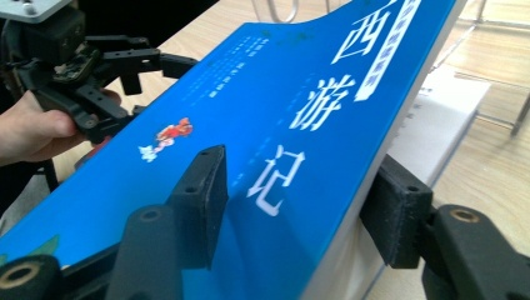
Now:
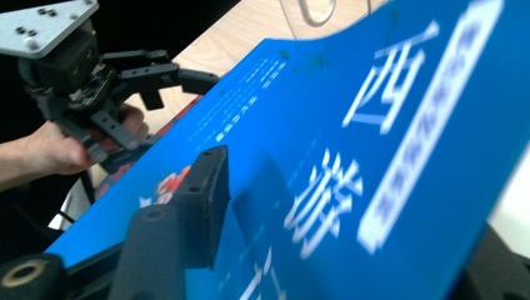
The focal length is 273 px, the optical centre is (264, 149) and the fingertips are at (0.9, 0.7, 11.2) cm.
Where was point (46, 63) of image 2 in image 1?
[38, 31]
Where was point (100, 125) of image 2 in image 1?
[86, 97]
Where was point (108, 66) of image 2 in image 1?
[91, 47]
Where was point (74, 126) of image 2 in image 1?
[60, 96]
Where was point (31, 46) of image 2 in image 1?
[29, 11]
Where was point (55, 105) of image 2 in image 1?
[38, 77]
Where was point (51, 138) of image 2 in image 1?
[29, 113]
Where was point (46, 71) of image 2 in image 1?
[38, 40]
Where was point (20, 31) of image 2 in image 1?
[14, 0]
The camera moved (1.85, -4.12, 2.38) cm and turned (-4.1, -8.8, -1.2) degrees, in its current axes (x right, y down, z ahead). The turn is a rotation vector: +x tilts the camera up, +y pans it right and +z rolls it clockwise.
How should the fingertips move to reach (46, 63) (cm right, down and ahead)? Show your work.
Match in image 1: (38, 31)
Lens distortion: small
Corrected for the turn = (38, 31) rotated by (4.1, 8.8, 1.2) degrees = (98, 17)
Shift in x = 98 − 46 = 52 px
Pixels from centre = 98 − 264 = -166 px
Depth = (focal length × move right − pixels from centre × move ahead) ÷ shift = (273 × 1.85 − (-166) × 2.38) ÷ 52 = (505.05 − (-395.08)) ÷ 52 = 900.13 ÷ 52 = 17.3 cm
Right of the camera ≈ -14.0 cm
Down from the camera ≈ -5.6 cm
From the fingertips = (right, down, depth) − fingertips = (-14.0, -5.6, 17.3) − (0.9, 0.7, 11.2) = (-14.9, -6.3, 6.1) cm
Would closing now pinch that exact spot? no
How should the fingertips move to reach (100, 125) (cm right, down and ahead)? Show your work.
Match in image 1: (86, 97)
Lens distortion: small
Corrected for the turn = (86, 97) rotated by (4.1, 8.8, 1.2) degrees = (140, 78)
Shift in y = 78 − 125 = -47 px
Pixels from centre = 78 − 149 = -71 px
Depth = (focal length × move down − pixels from centre × move ahead) ÷ shift = (273 × (-4.12) − (-71) × 2.38) ÷ (-47) = (-1124.76 − (-168.98)) ÷ (-47) = -955.78 ÷ (-47) = 20.3 cm
Right of the camera ≈ -12.4 cm
Down from the camera ≈ -1.8 cm
From the fingertips = (right, down, depth) − fingertips = (-12.4, -1.8, 20.3) − (0.9, 0.7, 11.2) = (-13.3, -2.5, 9.1) cm
Would closing now pinch that exact spot? no
